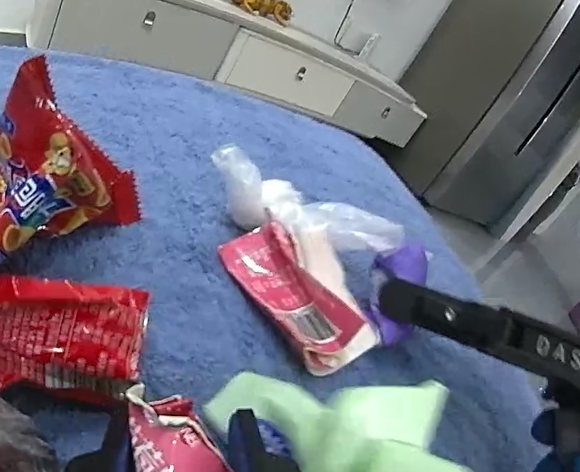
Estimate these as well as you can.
From the viewpoint of this shot, is the flat pink packet at (289, 285) under 5 inches away? Yes or no?
No.
Which of these is closer to the viewer: the red snack bag at (24, 194) or the low white TV cabinet at (191, 33)? Reply in plain English.
The red snack bag, by the look of it.
In this image, is the surface at (336, 1) over 160 inches away from the camera? Yes or no?
No.
What's the camera depth reading for the surface at (340, 361)? Reply in plain English.
Looks like 7.3 inches.
which is deeper the white plastic bag at (261, 194) or the red-and-white wrapper at (24, 341)
Reply in plain English.
My answer is the white plastic bag.
